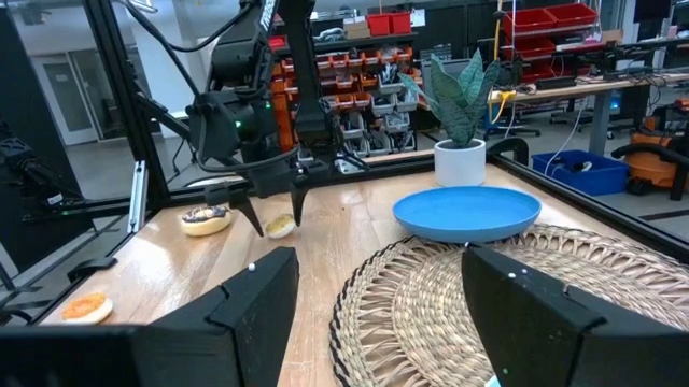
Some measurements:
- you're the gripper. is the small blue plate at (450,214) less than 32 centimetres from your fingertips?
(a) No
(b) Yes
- (a) No
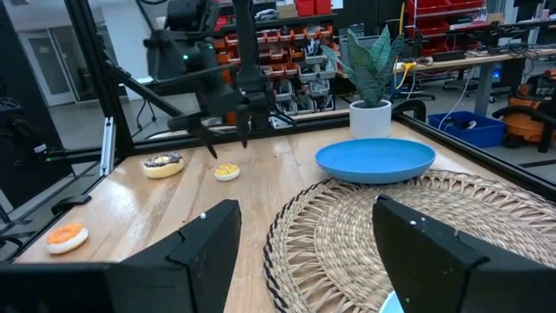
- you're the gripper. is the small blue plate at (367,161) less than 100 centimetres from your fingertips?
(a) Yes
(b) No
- (a) Yes
